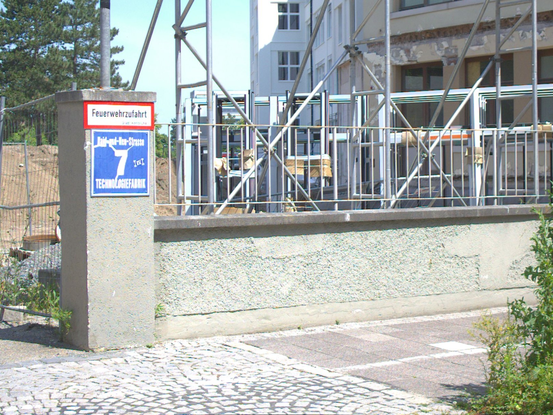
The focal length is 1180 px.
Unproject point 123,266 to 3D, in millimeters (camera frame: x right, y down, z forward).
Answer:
(-1162, 447, 8972)

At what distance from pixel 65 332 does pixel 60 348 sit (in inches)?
23.2

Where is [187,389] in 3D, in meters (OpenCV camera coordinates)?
(-0.58, 1.19, 7.81)

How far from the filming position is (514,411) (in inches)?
279

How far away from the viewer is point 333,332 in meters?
10.1

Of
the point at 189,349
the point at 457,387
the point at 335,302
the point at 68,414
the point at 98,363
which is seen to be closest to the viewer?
the point at 68,414

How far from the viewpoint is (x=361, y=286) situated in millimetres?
10383

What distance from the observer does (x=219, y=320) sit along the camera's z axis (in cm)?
960

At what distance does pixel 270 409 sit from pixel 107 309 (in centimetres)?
212

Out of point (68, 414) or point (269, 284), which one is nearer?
point (68, 414)

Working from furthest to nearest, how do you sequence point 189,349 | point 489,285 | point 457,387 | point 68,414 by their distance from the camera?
point 489,285 > point 189,349 > point 457,387 > point 68,414

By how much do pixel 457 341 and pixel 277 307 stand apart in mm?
1502

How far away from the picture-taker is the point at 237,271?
31.7 feet

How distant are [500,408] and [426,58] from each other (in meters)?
29.8

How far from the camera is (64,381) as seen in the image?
8.03 m

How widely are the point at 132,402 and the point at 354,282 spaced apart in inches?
132

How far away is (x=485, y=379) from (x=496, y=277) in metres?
3.20

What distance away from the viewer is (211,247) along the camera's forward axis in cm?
952

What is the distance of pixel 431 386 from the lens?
8.03m

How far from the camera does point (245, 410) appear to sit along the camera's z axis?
7270 mm

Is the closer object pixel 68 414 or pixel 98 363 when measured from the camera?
pixel 68 414

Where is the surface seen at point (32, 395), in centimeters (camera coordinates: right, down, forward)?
(-156, 119, 755)

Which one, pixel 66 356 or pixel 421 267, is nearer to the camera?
pixel 66 356
